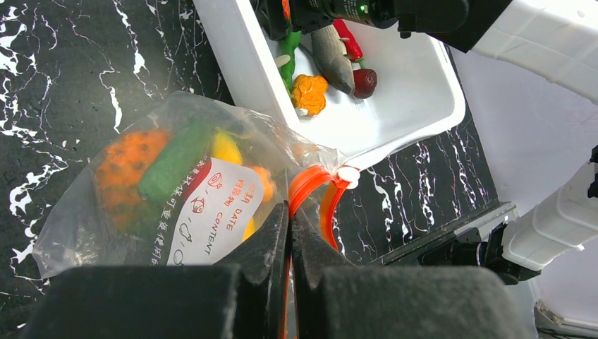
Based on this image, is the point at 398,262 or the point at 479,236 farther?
the point at 479,236

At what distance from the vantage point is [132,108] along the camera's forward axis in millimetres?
354

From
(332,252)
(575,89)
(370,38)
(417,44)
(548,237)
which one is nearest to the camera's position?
(332,252)

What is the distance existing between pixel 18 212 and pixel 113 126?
12.0 centimetres

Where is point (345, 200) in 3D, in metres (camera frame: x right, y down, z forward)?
(0.084, 0.044, 0.488)

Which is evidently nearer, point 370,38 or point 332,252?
point 332,252

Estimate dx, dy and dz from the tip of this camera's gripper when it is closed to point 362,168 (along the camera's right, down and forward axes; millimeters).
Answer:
(74, -23, 173)

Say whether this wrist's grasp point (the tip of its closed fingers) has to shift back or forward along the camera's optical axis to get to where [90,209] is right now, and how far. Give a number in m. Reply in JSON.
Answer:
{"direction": "forward", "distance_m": 0.158}

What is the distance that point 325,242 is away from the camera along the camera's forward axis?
9.6 centimetres

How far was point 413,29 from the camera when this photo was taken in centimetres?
25.5

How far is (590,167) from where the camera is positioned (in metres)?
0.328

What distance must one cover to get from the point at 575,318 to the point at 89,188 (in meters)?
0.988

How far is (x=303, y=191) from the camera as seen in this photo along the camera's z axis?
0.428 feet

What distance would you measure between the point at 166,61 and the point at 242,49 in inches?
4.95

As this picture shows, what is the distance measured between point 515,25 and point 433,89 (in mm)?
244

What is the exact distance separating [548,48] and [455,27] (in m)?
0.072

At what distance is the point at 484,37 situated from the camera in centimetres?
24.2

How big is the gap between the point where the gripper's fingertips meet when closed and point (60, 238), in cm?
27.5

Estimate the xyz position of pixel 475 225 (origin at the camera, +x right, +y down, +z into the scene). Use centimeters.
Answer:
(39.7, 11.6, 65.9)

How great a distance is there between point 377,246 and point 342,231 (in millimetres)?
77

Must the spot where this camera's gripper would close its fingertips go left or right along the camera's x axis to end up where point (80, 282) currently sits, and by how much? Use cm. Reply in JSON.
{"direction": "left", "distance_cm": 2.2}

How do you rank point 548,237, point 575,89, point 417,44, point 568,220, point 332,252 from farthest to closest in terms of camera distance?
point 417,44, point 548,237, point 568,220, point 575,89, point 332,252

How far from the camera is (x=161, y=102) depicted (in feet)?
1.222

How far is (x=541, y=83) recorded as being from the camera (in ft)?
2.144

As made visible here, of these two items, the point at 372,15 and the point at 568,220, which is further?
the point at 568,220

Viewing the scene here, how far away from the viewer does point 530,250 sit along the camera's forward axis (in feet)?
1.408

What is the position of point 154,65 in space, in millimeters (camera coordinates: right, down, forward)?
(-173, -133, 377)
